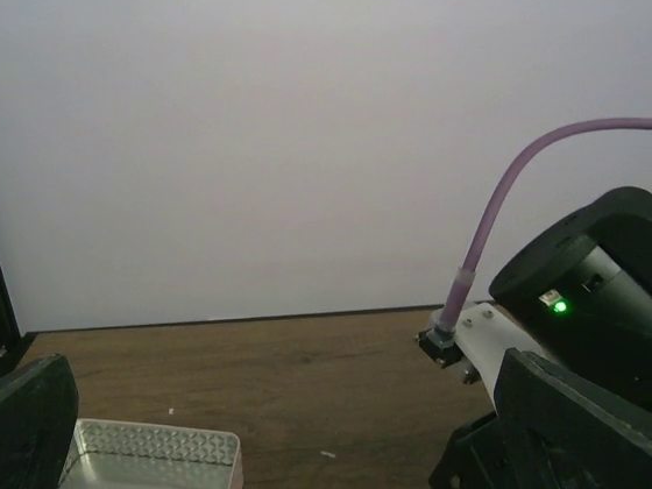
fingertip plane to the shallow metal tray located at (118, 455): 239 mm
gripper-frame vertical shift to the shallow metal tray located at (118, 455): down: 340 mm
the shallow metal tray located at (118, 455) lateral offset: left: 168 mm
